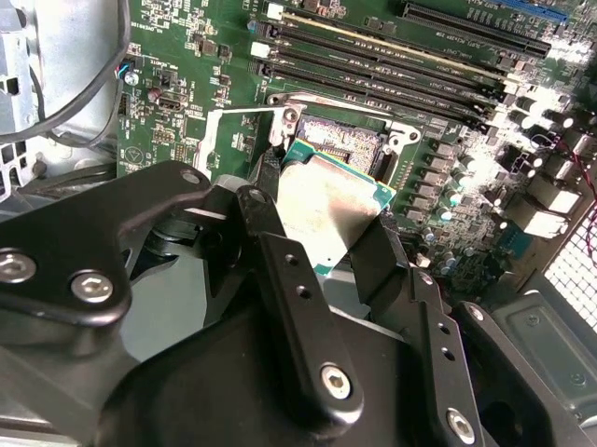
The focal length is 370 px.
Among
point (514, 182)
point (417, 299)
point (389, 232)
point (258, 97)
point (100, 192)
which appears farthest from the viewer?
point (514, 182)

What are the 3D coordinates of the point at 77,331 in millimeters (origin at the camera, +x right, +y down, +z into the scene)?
(-36, 18, 61)

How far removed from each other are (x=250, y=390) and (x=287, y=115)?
0.632ft

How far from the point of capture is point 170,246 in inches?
4.24

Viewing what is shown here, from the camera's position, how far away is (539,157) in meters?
0.243

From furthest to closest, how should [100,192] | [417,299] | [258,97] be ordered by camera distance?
[258,97] > [417,299] > [100,192]

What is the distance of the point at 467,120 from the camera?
0.778 ft

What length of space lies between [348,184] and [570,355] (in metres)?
0.185

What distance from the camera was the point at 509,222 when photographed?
0.881 feet

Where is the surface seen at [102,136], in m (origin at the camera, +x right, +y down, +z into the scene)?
(-0.123, -0.054, 0.231)

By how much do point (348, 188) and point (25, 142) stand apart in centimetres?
23.6

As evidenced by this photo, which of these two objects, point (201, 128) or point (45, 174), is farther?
point (45, 174)

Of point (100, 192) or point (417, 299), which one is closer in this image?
point (100, 192)

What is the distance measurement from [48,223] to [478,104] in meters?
0.239

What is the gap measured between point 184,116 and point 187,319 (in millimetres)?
129

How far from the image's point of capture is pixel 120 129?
24.1cm

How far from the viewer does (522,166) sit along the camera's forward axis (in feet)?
0.828

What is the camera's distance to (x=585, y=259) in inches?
9.16

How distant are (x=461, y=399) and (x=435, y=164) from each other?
200mm

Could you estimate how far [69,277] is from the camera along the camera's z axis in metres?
0.064

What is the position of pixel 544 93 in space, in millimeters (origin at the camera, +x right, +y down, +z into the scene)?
(156, -81, 231)

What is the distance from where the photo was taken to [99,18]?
0.216m

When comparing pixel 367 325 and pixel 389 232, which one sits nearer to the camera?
pixel 367 325
